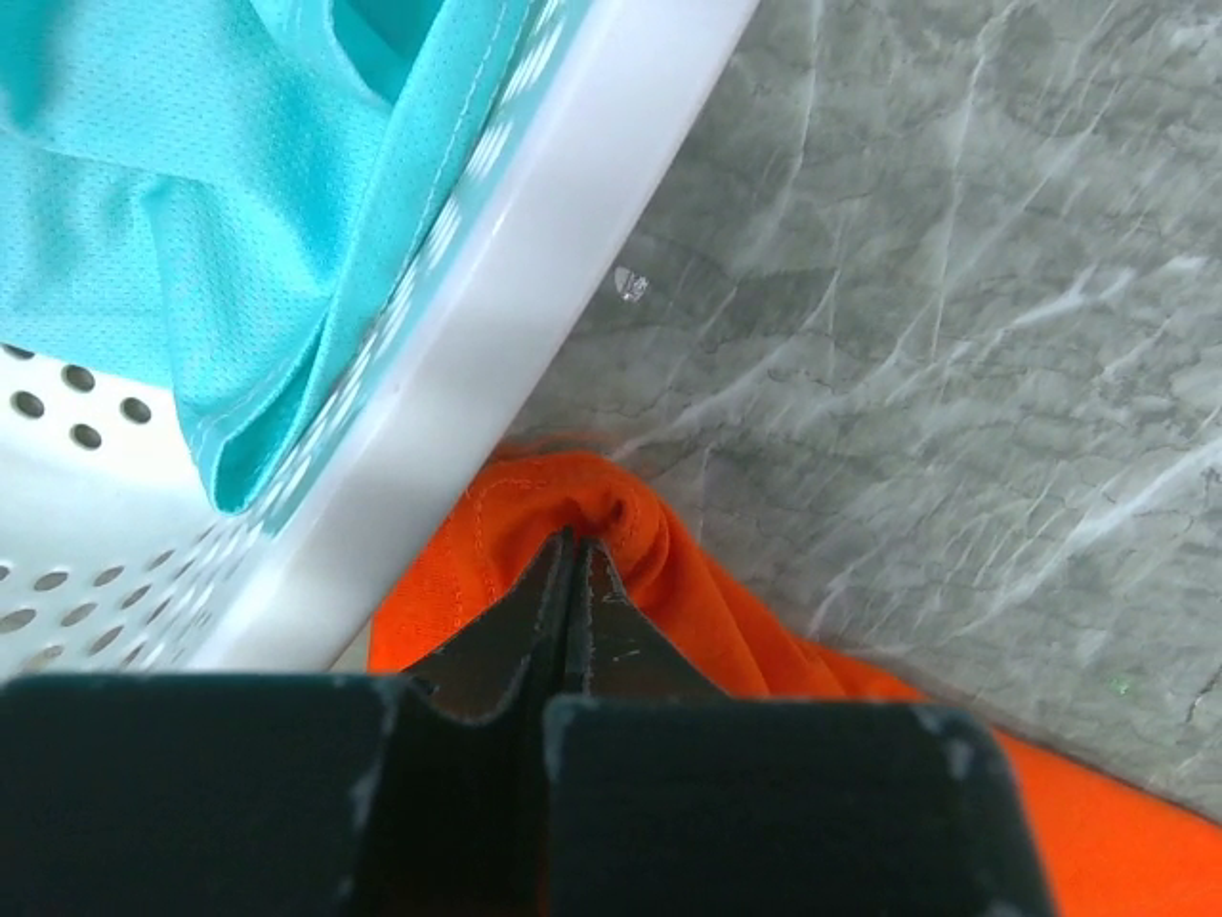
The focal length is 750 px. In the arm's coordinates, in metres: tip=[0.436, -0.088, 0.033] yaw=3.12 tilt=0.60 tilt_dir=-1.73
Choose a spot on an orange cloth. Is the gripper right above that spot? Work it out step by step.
Orange cloth: pixel (1121, 851)
Spot straight below the gripper: (576, 534)
Gap right in the image ≈ 0.151 m
Gap up in the image ≈ -0.101 m
Image right, in the arm's axes = (cos(yaw), sin(yaw)) = (cos(3.12), sin(3.12)) = (-1.000, 0.022)
Image up, in the arm's axes = (-sin(yaw), cos(yaw)) = (-0.022, -1.000)
Move = gap right × image right + gap up × image up = 0.151 × (-1.000, 0.022) + (-0.101) × (-0.022, -1.000) = (-0.149, 0.104) m
Target = tip + move = (0.436, -0.088) + (-0.149, 0.104) = (0.287, 0.016) m
Distance to move = √((-0.149)² + 0.104²) = 0.182 m
Lined up (within 0.02 m)? 0.182 ≥ 0.02, so no
